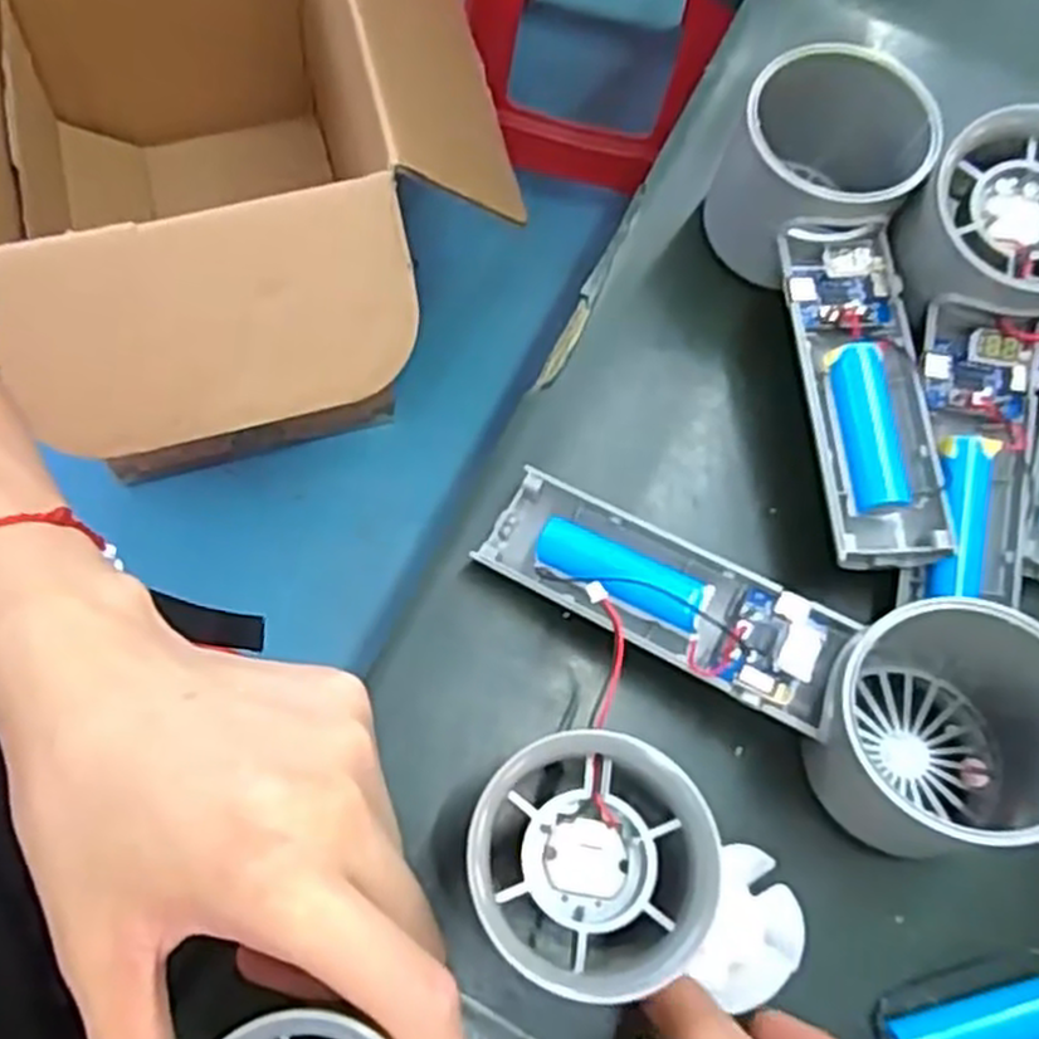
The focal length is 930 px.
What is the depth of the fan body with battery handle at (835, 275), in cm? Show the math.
Endpoints: (831, 42), (845, 569)
True size ≈ 16.3 cm
Size in pixels = √((845 − 831)² + (569 − 42)²) = 527 px
Distance = focal length × true size / size in pixels = 930 × 16.3 / 527 = 28.8 cm
